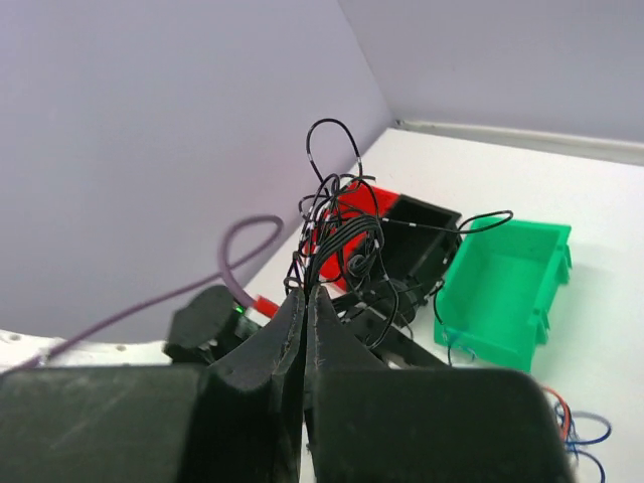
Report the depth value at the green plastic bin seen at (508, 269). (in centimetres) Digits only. 55.7
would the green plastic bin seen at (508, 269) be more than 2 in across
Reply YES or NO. YES
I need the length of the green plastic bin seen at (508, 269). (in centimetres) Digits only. 18.0
